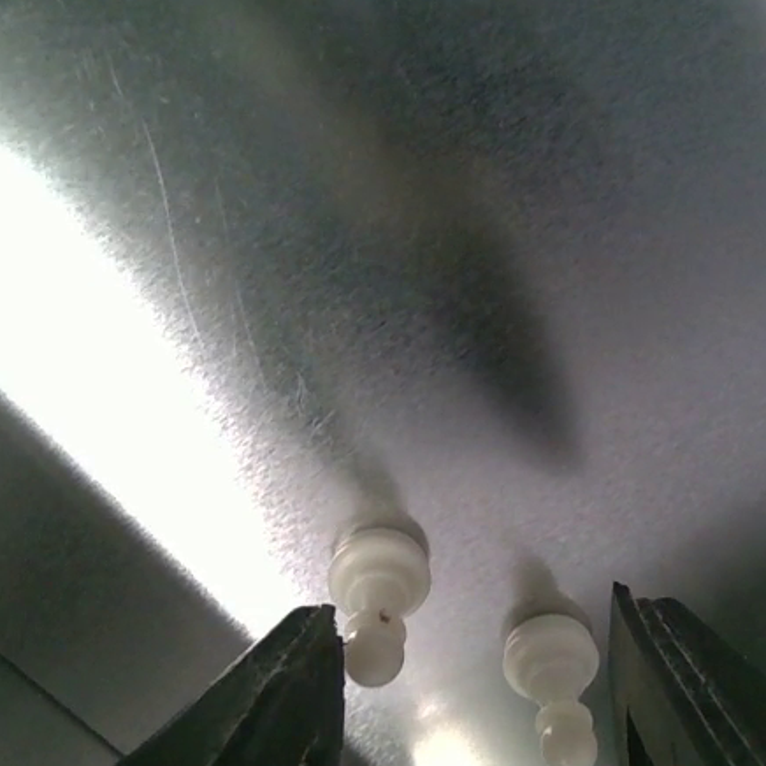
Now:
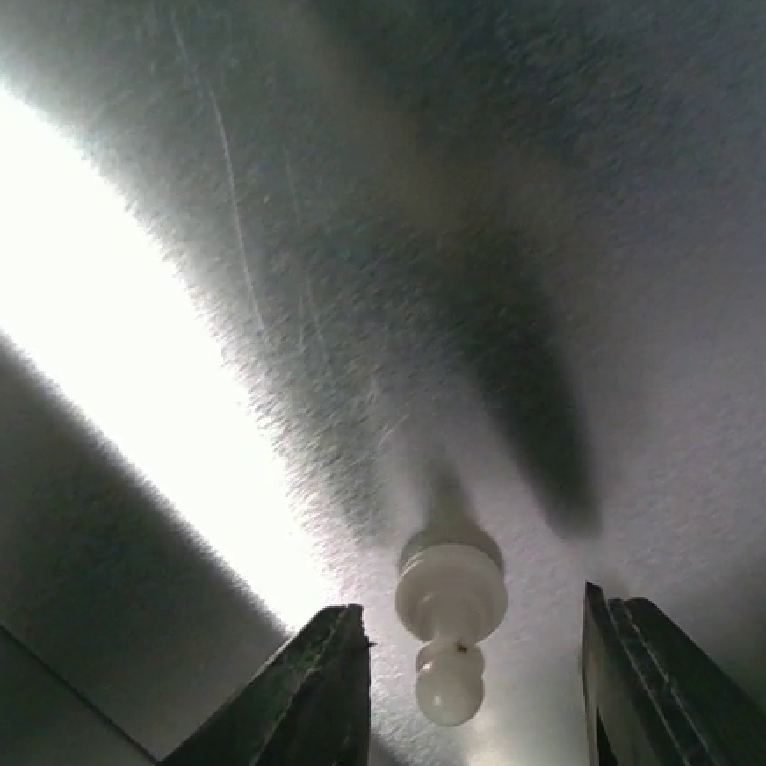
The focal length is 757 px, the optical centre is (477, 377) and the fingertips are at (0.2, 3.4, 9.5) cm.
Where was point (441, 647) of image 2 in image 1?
[365, 618]
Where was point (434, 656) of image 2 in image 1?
[358, 625]
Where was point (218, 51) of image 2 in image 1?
[150, 89]
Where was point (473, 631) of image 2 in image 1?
[398, 606]
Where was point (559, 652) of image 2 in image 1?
[481, 623]
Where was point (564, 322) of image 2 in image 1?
[475, 322]
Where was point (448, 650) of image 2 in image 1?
[372, 620]
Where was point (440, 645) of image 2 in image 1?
[364, 616]
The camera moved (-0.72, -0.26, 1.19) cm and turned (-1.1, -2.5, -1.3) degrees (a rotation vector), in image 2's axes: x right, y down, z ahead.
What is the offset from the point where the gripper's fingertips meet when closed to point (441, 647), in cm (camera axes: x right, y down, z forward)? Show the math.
Same point in image 1: (365, 618)
Lens distortion: small
With the camera's turn undone = (365, 618) rotated by (1.1, 2.5, 1.3) degrees = (394, 599)
Shift in y = 599 - 647 = -48 px
Pixels from centre = 599 - 377 = 222 px
Depth = (focal length × move down - pixels from centre × move ahead) / shift = (757 × (-0.26) - 222 × 1.19) / (-48) = (-196.82 - 264.18) / (-48) = -461 / (-48) = 9.6 cm
Right of the camera = (x - centre x) × depth / focal length = (441 - 477) × 9.6 / 757 = -0.5 cm
Down from the camera = (y - centre y) × depth / focal length = (647 - 377) × 9.6 / 757 = 3.4 cm
Offset = (right, down, depth) - fingertips = (-0.5, 3.4, 9.6) - (0.2, 3.4, 9.5) = (-0.7, 0.0, 0.1) cm
If I closed now, would that point be between the fingertips? yes
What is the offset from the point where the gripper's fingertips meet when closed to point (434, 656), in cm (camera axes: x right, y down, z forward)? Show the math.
Same point in image 1: (358, 625)
Lens distortion: small
With the camera's turn undone = (358, 625) rotated by (1.1, 2.5, 1.3) degrees = (387, 605)
Shift in y = 605 - 656 = -51 px
Pixels from centre = 605 - 377 = 228 px
Depth = (focal length × move down - pixels from centre × move ahead) / shift = (757 × (-0.26) - 228 × 1.19) / (-51) = (-196.82 - 271.32) / (-51) = -468.14 / (-51) = 9.2 cm
Right of the camera = (x - centre x) × depth / focal length = (434 - 477) × 9.2 / 757 = -0.5 cm
Down from the camera = (y - centre y) × depth / focal length = (656 - 377) × 9.2 / 757 = 3.4 cm
Offset = (right, down, depth) - fingertips = (-0.5, 3.4, 9.2) - (0.2, 3.4, 9.5) = (-0.7, 0.0, -0.3) cm
If I closed now, would that point be between the fingertips? yes
